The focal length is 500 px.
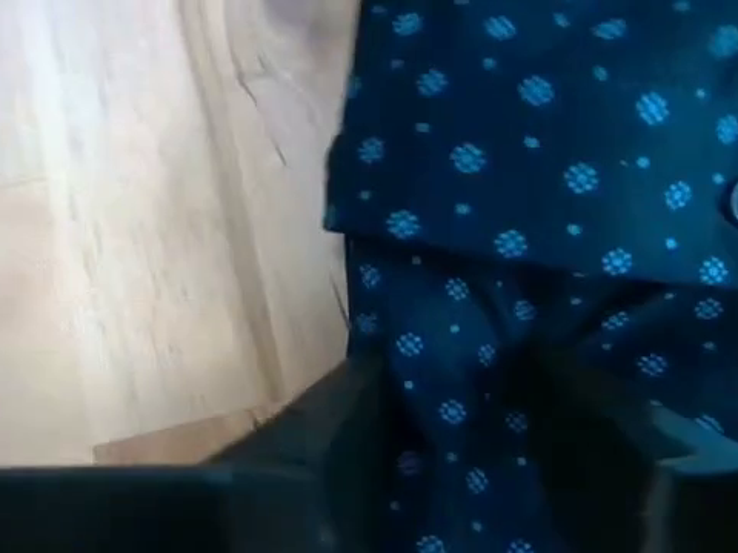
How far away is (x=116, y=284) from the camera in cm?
11.7

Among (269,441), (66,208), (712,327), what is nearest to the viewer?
(269,441)

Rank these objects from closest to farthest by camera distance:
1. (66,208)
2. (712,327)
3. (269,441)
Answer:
(269,441) < (712,327) < (66,208)

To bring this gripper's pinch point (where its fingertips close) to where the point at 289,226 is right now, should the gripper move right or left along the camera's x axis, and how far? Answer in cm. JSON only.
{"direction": "left", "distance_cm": 3.8}

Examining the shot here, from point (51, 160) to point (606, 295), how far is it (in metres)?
0.128

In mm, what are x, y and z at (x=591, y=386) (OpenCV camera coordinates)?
(36, 18, 77)

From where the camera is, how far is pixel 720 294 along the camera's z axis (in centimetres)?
9.7

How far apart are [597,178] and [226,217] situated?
0.082m

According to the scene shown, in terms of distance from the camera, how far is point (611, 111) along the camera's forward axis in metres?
0.097

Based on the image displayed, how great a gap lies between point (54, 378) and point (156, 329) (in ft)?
0.078

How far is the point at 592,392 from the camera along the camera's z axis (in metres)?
0.075

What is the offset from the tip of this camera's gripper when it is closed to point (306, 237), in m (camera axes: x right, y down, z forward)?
(-0.034, -0.028, 0.011)

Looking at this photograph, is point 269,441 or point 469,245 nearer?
point 269,441

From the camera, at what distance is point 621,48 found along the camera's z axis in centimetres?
10.0

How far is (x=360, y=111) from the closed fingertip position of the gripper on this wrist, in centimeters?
5.9

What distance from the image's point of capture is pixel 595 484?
7.0 centimetres

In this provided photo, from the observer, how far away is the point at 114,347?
0.379ft

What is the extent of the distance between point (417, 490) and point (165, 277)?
73 millimetres

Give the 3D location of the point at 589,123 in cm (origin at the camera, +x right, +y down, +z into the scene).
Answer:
(4.5, -3.1, 9.7)

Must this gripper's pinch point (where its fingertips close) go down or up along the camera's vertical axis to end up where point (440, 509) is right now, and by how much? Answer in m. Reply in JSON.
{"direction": "down", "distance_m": 0.027}

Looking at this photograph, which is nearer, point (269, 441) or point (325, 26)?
point (269, 441)

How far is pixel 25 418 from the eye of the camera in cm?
11.4

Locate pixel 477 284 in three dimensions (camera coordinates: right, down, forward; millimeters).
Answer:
(22, 2, 100)

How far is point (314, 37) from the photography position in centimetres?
12.5

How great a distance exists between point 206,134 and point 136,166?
18 millimetres

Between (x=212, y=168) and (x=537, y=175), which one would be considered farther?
(x=212, y=168)

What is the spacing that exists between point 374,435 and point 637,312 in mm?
58
